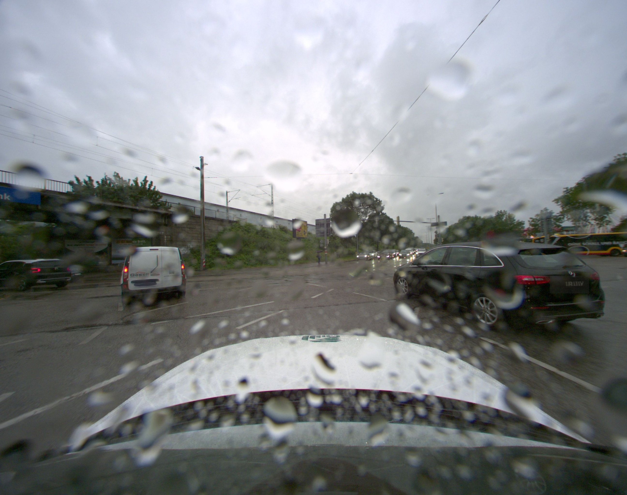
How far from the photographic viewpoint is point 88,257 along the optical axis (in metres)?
23.4

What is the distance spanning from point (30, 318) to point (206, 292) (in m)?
4.33

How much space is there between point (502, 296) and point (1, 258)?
42.4 metres

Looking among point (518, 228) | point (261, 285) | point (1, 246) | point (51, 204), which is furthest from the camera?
point (518, 228)

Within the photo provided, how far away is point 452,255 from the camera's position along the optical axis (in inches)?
201

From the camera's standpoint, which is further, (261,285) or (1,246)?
(1,246)

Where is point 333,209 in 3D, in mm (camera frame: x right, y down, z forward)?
(3198, -7381, 48063)

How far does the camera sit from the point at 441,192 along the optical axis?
122 ft

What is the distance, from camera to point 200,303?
731cm

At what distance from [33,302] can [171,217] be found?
740 inches

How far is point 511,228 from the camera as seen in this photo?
5060 cm

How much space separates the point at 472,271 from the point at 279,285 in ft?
23.2

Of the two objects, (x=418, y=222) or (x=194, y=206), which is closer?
(x=418, y=222)

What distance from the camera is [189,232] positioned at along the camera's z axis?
27.5m

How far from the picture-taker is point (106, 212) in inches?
831

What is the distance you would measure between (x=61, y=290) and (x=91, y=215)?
1153cm

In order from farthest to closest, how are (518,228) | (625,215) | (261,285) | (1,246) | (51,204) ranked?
(518,228) > (625,215) > (1,246) > (51,204) > (261,285)

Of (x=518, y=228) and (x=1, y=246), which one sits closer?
(x=1, y=246)

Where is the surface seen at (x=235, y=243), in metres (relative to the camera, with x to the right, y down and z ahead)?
(-9.95, -0.28, 28.46)

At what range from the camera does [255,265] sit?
26159mm

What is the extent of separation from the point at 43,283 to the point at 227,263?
1485 centimetres

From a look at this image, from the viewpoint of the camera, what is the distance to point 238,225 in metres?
33.2

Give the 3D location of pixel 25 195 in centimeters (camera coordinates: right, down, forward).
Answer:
(-2000, -340, 1606)
